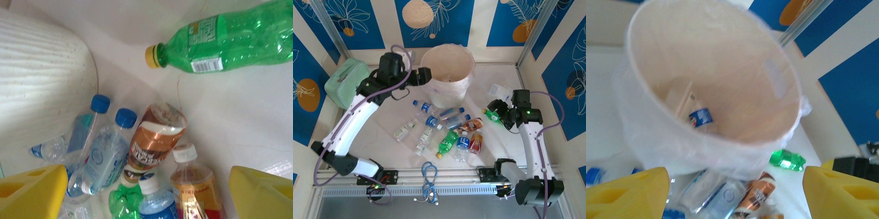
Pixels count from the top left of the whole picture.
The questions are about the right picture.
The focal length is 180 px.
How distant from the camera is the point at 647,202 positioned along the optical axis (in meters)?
0.07

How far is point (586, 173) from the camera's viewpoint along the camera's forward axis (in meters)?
0.32

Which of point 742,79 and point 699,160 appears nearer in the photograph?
point 699,160

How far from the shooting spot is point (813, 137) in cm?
76.1

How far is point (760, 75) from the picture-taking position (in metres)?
0.38

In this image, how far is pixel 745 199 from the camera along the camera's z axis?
0.44 m

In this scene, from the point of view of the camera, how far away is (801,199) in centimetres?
57.3

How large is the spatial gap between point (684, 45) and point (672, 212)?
1.078ft

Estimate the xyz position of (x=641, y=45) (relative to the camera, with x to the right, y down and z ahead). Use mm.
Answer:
(-122, -86, 239)

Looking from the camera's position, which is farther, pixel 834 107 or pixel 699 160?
pixel 834 107

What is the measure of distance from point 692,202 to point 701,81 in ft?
0.91

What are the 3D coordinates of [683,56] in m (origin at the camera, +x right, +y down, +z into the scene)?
(-0.106, -0.115, 0.389)

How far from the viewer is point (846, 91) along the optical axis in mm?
652

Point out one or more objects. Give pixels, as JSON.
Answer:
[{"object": "clear blue-labelled bottle", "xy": [700, 118]}]

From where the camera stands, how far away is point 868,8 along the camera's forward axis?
574 mm

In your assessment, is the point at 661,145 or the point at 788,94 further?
the point at 788,94

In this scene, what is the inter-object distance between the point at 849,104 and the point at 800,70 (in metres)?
0.24

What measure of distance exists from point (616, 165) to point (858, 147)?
748 mm
